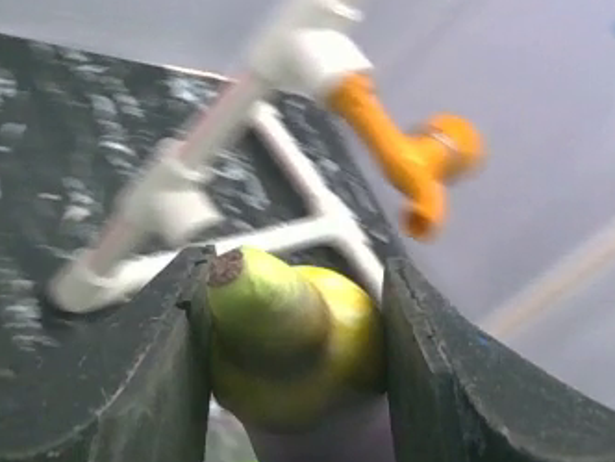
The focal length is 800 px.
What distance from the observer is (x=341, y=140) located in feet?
3.509

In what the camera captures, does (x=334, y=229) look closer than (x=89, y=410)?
No

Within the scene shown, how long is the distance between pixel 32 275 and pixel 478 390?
57.0cm

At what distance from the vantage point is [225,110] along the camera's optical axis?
479mm

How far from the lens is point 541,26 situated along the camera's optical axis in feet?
3.104

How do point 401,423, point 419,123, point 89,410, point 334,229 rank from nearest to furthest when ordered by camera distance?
point 89,410 → point 401,423 → point 334,229 → point 419,123

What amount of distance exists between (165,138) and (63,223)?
0.633 feet

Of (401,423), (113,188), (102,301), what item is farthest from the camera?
(113,188)

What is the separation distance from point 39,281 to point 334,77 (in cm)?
30.5

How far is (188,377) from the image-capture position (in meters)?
0.113

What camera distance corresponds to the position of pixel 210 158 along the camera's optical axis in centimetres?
50.5

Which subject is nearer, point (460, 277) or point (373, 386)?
point (373, 386)

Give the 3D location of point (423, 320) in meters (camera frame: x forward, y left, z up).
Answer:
(0.107, -0.015, -0.012)

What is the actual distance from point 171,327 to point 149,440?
1.9 cm

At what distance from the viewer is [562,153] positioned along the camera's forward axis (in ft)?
3.049

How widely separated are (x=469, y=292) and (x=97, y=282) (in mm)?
560

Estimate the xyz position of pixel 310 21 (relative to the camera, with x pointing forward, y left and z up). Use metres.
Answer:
(0.429, -0.002, 0.114)

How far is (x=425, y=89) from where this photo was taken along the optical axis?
1.058 metres

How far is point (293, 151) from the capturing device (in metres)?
0.921

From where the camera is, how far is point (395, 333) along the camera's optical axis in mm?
125

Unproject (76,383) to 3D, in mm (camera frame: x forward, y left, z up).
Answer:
(85, 24, -16)

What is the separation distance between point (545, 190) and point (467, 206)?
4.19 inches
